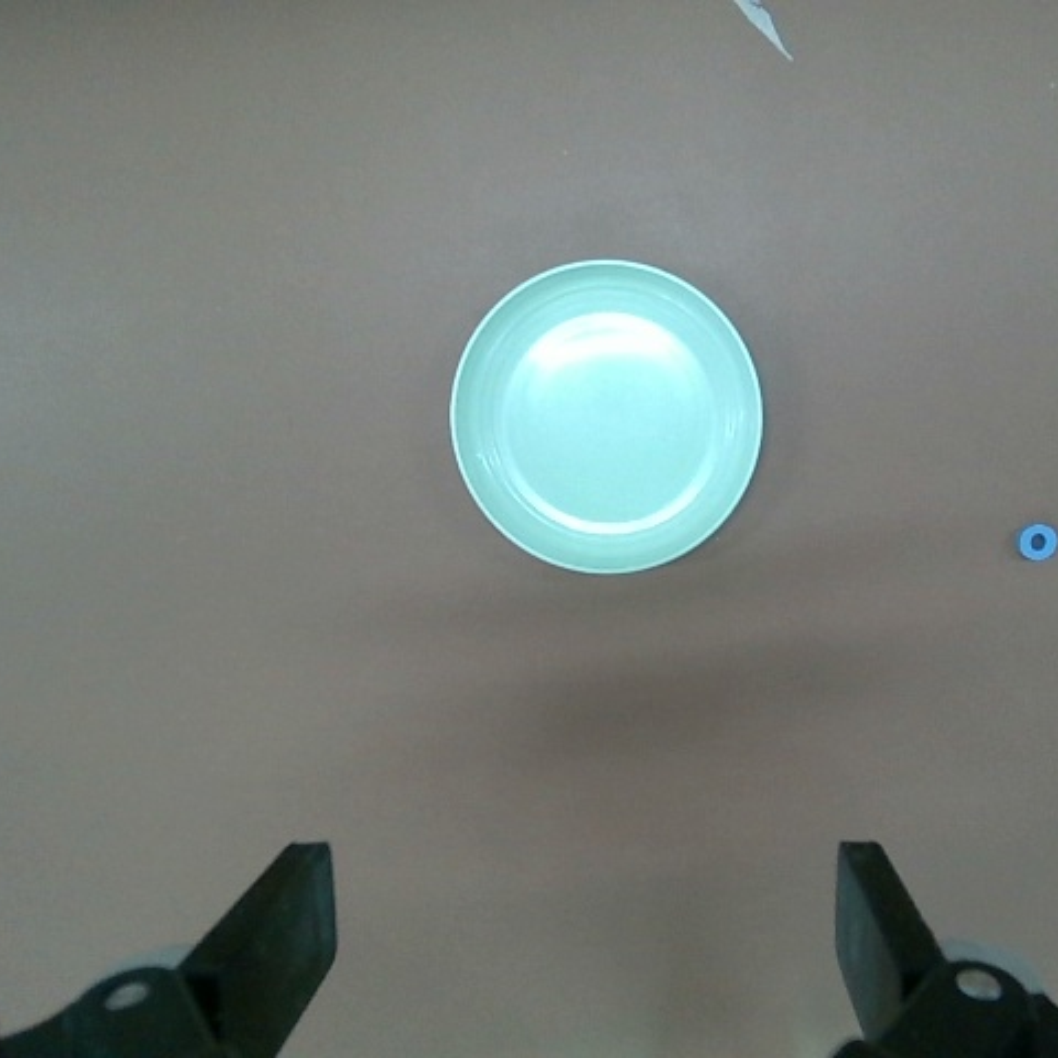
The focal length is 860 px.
Operator: Give me the range from the camera to the green plate at (607,397). Answer in centimeters.
Robot: 55.7 centimetres
Operator: Does the green plate at (607,397) fit in 10 centimetres of space side to side? (yes/no)
Robot: no
